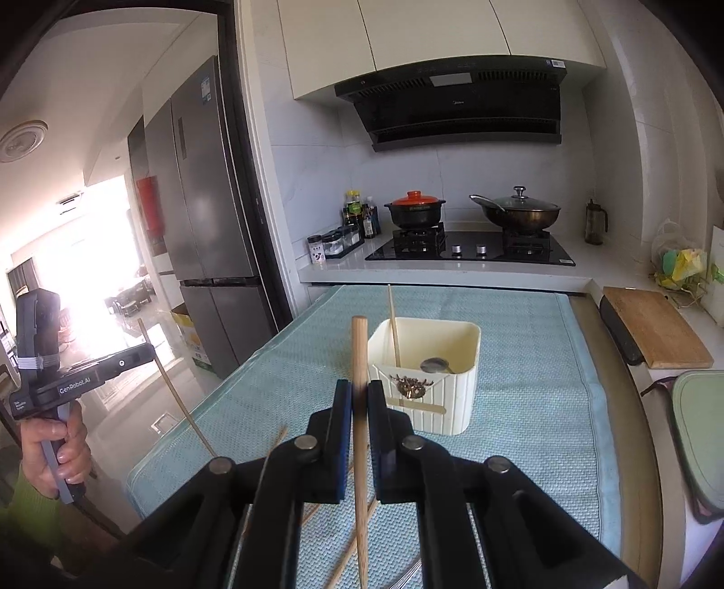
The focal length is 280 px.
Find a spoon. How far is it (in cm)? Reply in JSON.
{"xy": [435, 365], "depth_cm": 33.7}
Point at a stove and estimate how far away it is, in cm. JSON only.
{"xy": [471, 249], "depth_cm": 92.7}
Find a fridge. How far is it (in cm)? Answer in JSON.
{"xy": [204, 218], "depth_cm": 110.4}
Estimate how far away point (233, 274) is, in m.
1.174
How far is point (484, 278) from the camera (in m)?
0.757
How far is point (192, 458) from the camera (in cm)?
38.4
